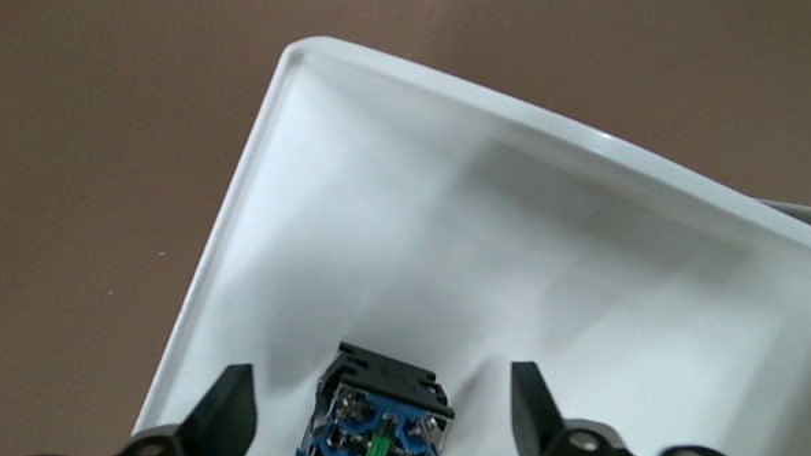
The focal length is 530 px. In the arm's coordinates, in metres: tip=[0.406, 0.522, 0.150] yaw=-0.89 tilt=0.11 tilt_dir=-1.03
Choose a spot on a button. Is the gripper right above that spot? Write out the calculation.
Button: at (373, 438)
Going straight down, the gripper lands at: (382, 379)
Offset right in the image ≈ -0.005 m
Offset up in the image ≈ -0.004 m
Image right, in the arm's axes = (cos(yaw), sin(yaw)) = (cos(-0.89), sin(-0.89)) = (0.629, -0.777)
Image up, in the arm's axes = (-sin(yaw), cos(yaw)) = (0.777, 0.629)
Move = offset right × image right + offset up × image up = -0.005 × (0.629, -0.777) + (-0.004) × (0.777, 0.629) = (-0.006, 0.001) m
New position = tip + move = (0.406, 0.522) + (-0.006, 0.001) = (0.400, 0.523) m
Length of the move = √((-0.006)² + 0.001²) = 0.006 m
Lined up (within 0.02 m)? 0.006 < 0.02, so yes
